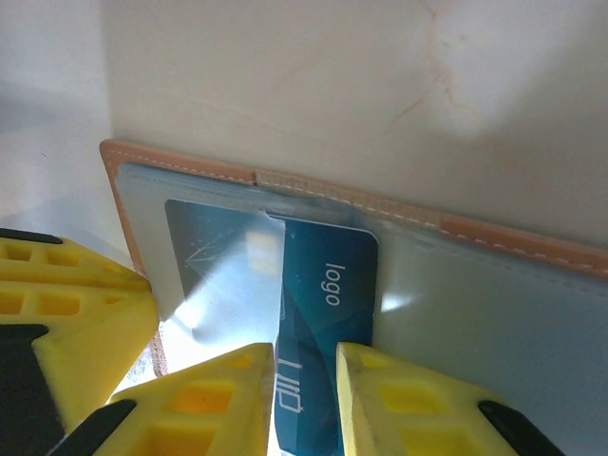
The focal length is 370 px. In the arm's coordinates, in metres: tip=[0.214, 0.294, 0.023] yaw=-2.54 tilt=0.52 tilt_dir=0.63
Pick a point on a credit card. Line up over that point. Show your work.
Credit card: at (330, 260)
Spot straight below the gripper: (309, 358)
Gap right in the picture ≈ 0.003 m
Gap up in the picture ≈ 0.029 m
Picture right, in the arm's axes = (cos(yaw), sin(yaw)) = (cos(-2.54), sin(-2.54)) = (-0.824, -0.566)
Picture up, in the arm's axes = (-sin(yaw), cos(yaw)) = (0.566, -0.824)
Move = gap right · picture right + gap up · picture up = 0.003 · (-0.824, -0.566) + 0.029 · (0.566, -0.824) = (0.014, -0.026) m
New position = tip + move = (0.214, 0.294) + (0.014, -0.026) = (0.228, 0.268) m
Length of the move = √(0.014² + (-0.026)²) = 0.030 m
Already lined up (within 0.02 m)? 0.030 ≥ 0.02, so no
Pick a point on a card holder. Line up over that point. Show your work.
Card holder: at (503, 318)
Spot straight below the gripper: (309, 358)
Gap right in the picture ≈ 0.039 m
Gap up in the picture ≈ 0.025 m
Picture right, in the arm's axes = (cos(yaw), sin(yaw)) = (cos(-2.54), sin(-2.54)) = (-0.824, -0.566)
Picture up, in the arm's axes = (-sin(yaw), cos(yaw)) = (0.566, -0.824)
Move = gap right · picture right + gap up · picture up = 0.039 · (-0.824, -0.566) + 0.025 · (0.566, -0.824) = (-0.018, -0.043) m
New position = tip + move = (0.214, 0.294) + (-0.018, -0.043) = (0.196, 0.251) m
Length of the move = √((-0.018)² + (-0.043)²) = 0.047 m
Already lined up (within 0.02 m)? 0.047 ≥ 0.02, so no
